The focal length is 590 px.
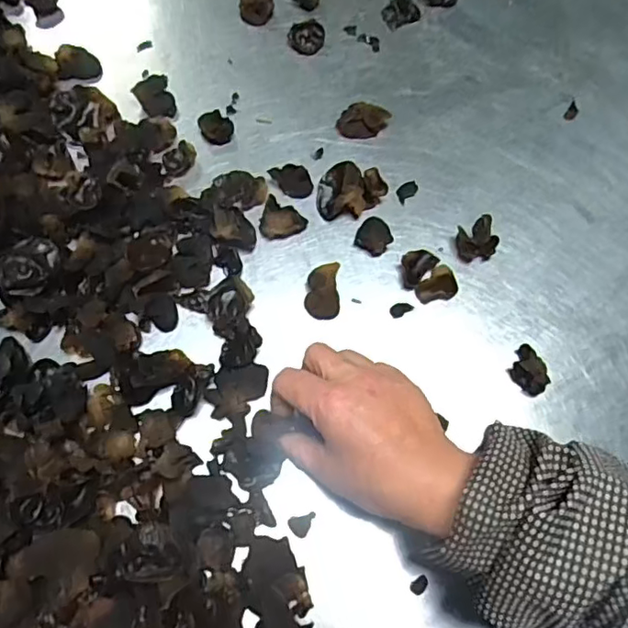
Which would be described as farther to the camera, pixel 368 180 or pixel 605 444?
pixel 368 180

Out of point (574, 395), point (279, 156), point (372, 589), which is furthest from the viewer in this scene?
point (279, 156)

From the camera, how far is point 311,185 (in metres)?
0.487

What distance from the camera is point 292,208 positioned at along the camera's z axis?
1.560ft

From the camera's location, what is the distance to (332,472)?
1.158ft

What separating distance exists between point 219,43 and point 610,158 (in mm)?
360

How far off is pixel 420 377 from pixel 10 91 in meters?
0.394

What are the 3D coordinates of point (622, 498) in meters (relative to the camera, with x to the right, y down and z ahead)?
(0.151, 0.090, 0.289)

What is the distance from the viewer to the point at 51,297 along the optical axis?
0.430m

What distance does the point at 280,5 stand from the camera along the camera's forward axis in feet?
1.817

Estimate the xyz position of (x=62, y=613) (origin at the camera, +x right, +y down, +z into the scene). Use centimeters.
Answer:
(-14.7, 17.6, 34.6)

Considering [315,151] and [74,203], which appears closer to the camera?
[74,203]

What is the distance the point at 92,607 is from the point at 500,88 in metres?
0.513

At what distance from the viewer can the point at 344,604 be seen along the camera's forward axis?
0.387 metres

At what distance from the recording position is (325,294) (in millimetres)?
450

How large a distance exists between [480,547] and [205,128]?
0.382 m

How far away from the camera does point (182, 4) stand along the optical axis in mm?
548

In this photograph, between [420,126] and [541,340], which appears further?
[420,126]

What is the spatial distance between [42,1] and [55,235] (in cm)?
24.3

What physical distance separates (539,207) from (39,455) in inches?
16.55

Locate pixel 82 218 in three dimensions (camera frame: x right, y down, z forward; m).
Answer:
(-0.176, -0.072, 0.448)

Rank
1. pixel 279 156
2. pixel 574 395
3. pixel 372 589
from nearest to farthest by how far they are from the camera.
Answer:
pixel 372 589 → pixel 574 395 → pixel 279 156

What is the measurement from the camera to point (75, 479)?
0.370 metres
